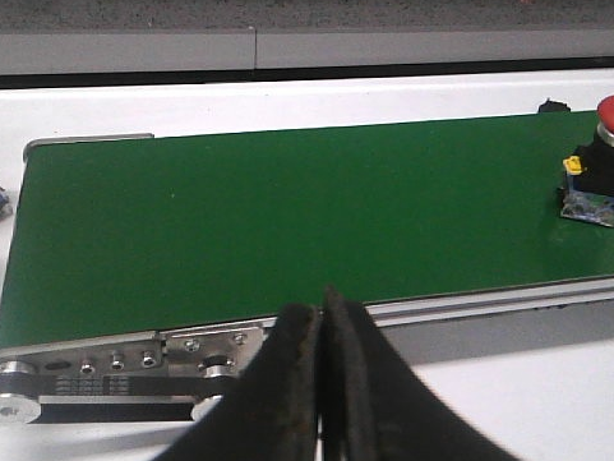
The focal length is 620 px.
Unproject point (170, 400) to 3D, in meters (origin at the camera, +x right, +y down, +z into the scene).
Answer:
(-0.068, 0.084, 0.320)

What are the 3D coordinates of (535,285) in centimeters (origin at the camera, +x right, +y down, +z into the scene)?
(12.7, 3.0, 35.0)

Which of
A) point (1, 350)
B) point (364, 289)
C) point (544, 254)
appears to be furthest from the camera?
point (544, 254)

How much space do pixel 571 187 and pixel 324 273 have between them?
0.525ft

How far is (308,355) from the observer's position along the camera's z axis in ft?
0.310

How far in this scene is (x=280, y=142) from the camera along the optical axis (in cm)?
41.5

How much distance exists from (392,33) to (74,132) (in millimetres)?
292

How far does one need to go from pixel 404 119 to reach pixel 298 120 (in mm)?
95

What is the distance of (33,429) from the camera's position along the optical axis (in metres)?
0.346

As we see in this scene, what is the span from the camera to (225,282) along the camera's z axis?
33.6 centimetres

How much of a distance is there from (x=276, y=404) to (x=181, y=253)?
277 mm

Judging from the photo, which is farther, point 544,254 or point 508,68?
point 508,68

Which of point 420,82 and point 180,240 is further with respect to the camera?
point 420,82

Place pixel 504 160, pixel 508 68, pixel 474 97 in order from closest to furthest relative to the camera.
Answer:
pixel 504 160 → pixel 474 97 → pixel 508 68

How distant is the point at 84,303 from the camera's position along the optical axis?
1.054ft

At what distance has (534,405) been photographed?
373mm

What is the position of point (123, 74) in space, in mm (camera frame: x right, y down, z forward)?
(-165, -140, 560)

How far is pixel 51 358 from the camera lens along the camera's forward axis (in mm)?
302

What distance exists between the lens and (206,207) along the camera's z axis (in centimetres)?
37.2

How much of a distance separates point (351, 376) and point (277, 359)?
1.2cm

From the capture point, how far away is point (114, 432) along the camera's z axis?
0.349 metres

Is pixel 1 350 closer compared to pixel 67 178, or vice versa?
pixel 1 350

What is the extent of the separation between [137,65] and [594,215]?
39.4cm
